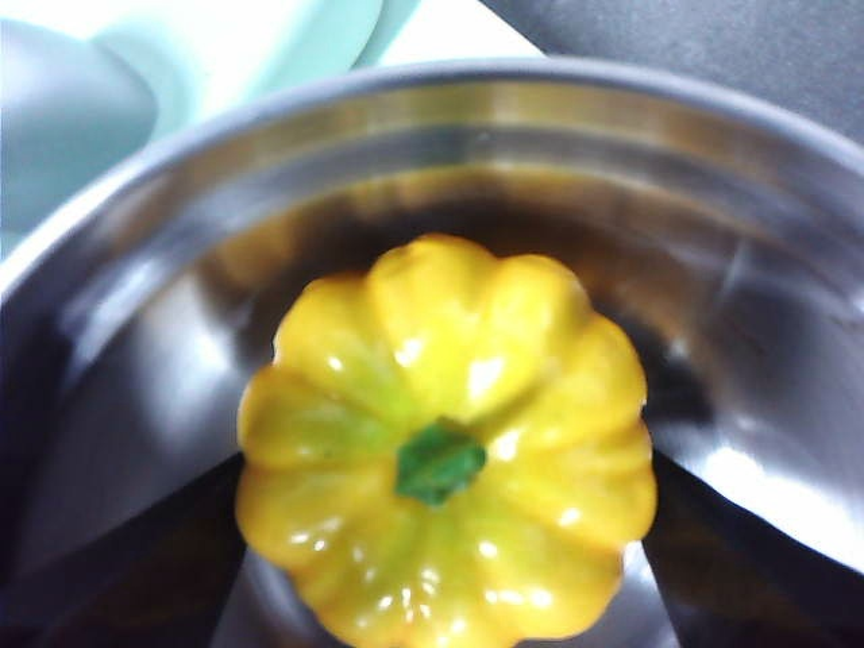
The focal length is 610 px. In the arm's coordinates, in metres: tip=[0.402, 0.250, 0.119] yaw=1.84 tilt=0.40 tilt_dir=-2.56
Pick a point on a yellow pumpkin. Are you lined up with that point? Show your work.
Yellow pumpkin: at (447, 446)
Spot straight below the gripper: (447, 468)
Offset right in the picture ≈ 0.003 m
Offset up in the picture ≈ 0.010 m
Picture right, in the arm's axes = (cos(yaw), sin(yaw)) = (cos(1.84), sin(1.84)) = (-0.266, 0.964)
Picture up, in the arm's axes = (-sin(yaw), cos(yaw)) = (-0.964, -0.266)
Move = offset right × picture right + offset up × picture up = 0.003 × (-0.266, 0.964) + 0.010 × (-0.964, -0.266) = (-0.010, 0.000) m
Target = tip + move = (0.402, 0.250) + (-0.010, 0.000) = (0.392, 0.250) m
Length of the move = √((-0.010)² + 0.000²) = 0.010 m
Lined up (within 0.02 m)? 0.010 < 0.02, so yes
